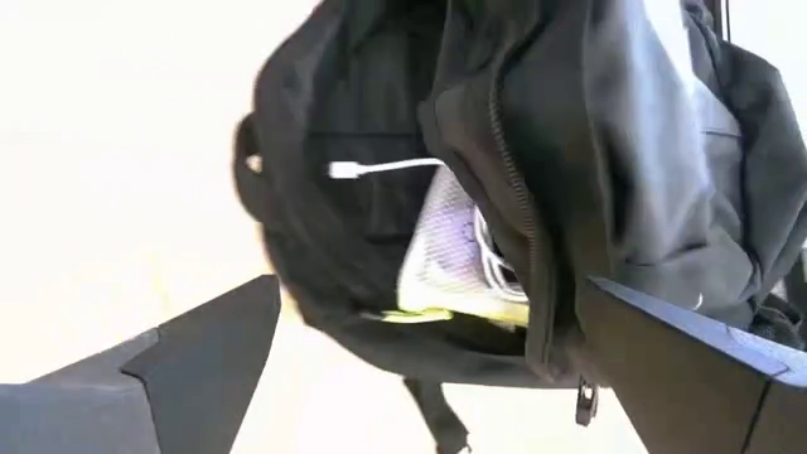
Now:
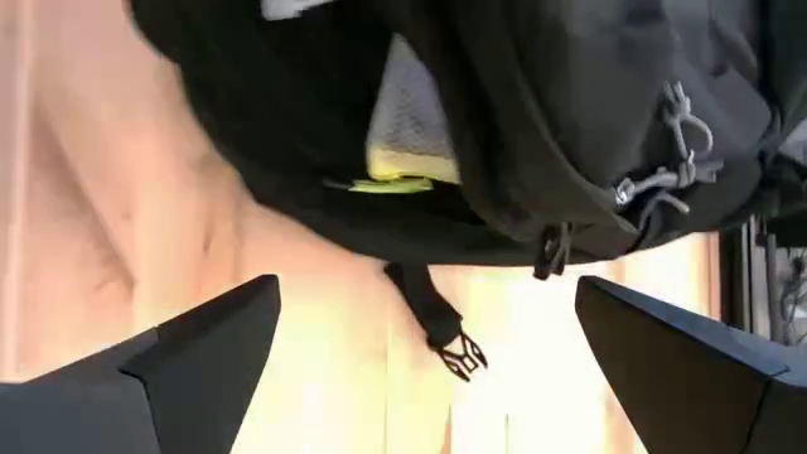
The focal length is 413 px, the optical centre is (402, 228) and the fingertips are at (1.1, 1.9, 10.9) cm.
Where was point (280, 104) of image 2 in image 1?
[334, 248]
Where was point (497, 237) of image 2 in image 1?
[505, 364]
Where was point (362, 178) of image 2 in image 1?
[393, 309]
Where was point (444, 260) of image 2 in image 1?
[457, 380]
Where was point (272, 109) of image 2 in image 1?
[327, 252]
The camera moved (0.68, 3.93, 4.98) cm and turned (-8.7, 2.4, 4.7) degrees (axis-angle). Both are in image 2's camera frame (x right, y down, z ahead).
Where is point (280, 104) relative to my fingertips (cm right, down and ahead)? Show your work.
Same point in image 1: (334, 248)
Lens distortion: small
Without the rotation = (334, 248) rotated by (8.7, -2.4, -4.7) degrees = (315, 191)
Shift in y = 191 − 104 = 87 px
Pixels from centre = 191 − 228 = -37 px
Depth = (focal length × move down − pixels from centre × move ahead) / shift = (413 × 3.93 − (-37) × 4.98) / 87 = (1623.09 − (-184.26)) / 87 = 1807.35 / 87 = 20.8 cm
Right of the camera = (x − centre x) × depth / focal length = (280 − 402) × 20.8 / 413 = -6.1 cm
Down from the camera = (y − centre y) × depth / focal length = (104 − 228) × 20.8 / 413 = -6.2 cm
From the fingertips = (right, down, depth) − fingertips = (-6.1, -6.2, 20.8) − (1.1, 1.9, 10.9) = (-7.2, -8.1, 9.9) cm
Between the fingers? no
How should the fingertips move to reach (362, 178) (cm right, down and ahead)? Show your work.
Same point in image 1: (393, 309)
Lens distortion: small
Without the rotation = (393, 309) rotated by (8.7, -2.4, -4.7) degrees = (380, 247)
Shift in y = 247 − 178 = 69 px
Pixels from centre = 247 − 228 = 19 px
Depth = (focal length × move down − pixels from centre × move ahead) / shift = (413 × 3.93 − 19 × 4.98) / 69 = (1623.09 − 94.62) / 69 = 1528.47 / 69 = 22.2 cm
Right of the camera = (x − centre x) × depth / focal length = (362 − 402) × 22.2 / 413 = -2.2 cm
Down from the camera = (y − centre y) × depth / focal length = (178 − 228) × 22.2 / 413 = -2.7 cm
From the fingertips = (right, down, depth) − fingertips = (-2.2, -2.7, 22.2) − (1.1, 1.9, 10.9) = (-3.3, -4.6, 11.3) cm
Between the fingers? no
